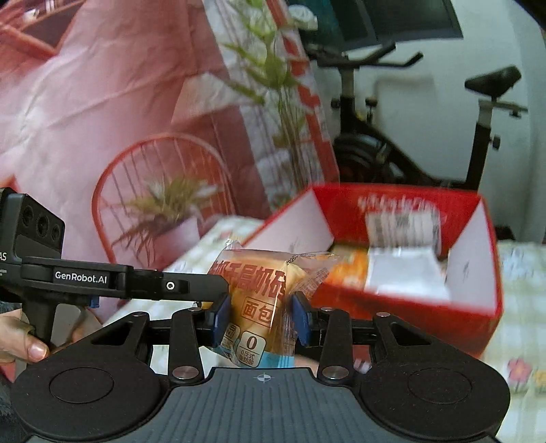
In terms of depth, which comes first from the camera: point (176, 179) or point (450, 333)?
point (450, 333)

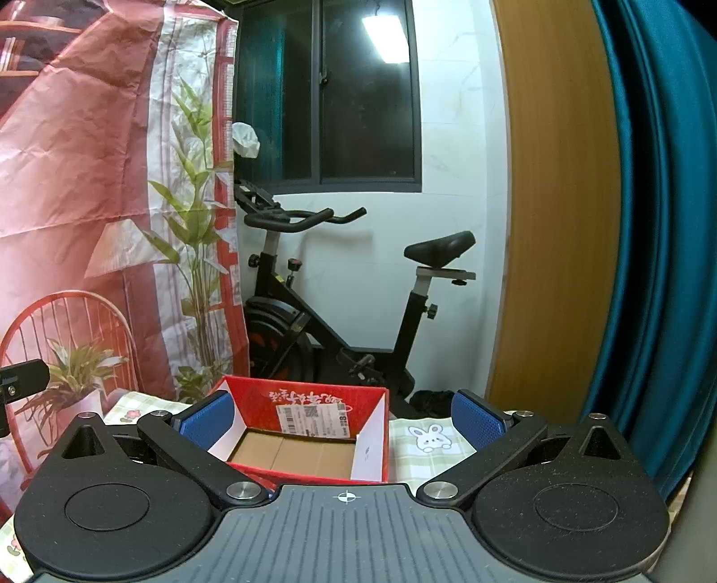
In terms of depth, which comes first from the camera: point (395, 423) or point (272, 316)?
point (395, 423)

